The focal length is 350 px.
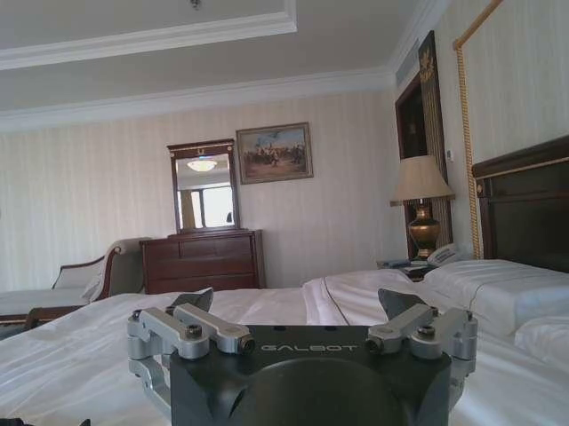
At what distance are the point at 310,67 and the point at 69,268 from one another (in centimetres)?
336.8

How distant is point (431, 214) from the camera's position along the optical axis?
8.958 ft

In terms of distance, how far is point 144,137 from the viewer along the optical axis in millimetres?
3863

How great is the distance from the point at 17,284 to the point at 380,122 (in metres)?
4.453

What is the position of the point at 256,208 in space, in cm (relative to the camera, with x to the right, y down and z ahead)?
(-26.3, -8.3, 377.5)

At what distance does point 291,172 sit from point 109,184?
2037mm

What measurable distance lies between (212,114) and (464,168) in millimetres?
2627

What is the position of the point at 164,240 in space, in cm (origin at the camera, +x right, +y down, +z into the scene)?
(-113.5, 23.7, 338.3)

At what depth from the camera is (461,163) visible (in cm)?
222.5

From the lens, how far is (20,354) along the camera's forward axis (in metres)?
1.083

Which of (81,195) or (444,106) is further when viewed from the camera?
(81,195)

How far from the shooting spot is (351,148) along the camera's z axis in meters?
3.702

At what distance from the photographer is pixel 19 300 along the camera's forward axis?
3.378 meters

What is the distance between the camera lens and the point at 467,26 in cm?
200.6

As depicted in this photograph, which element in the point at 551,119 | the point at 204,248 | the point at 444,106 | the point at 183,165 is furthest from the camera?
the point at 183,165

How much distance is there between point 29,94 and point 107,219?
1.475m

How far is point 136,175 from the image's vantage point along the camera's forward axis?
386.7 centimetres

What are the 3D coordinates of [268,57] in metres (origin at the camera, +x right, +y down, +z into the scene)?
(-0.110, -1.464, 3.195)

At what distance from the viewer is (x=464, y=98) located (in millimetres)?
2109

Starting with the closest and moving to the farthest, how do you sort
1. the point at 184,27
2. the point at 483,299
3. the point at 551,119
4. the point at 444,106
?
the point at 483,299, the point at 551,119, the point at 444,106, the point at 184,27

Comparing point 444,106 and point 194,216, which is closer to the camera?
point 444,106

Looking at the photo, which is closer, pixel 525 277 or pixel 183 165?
pixel 525 277

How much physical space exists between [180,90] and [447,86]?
2680mm
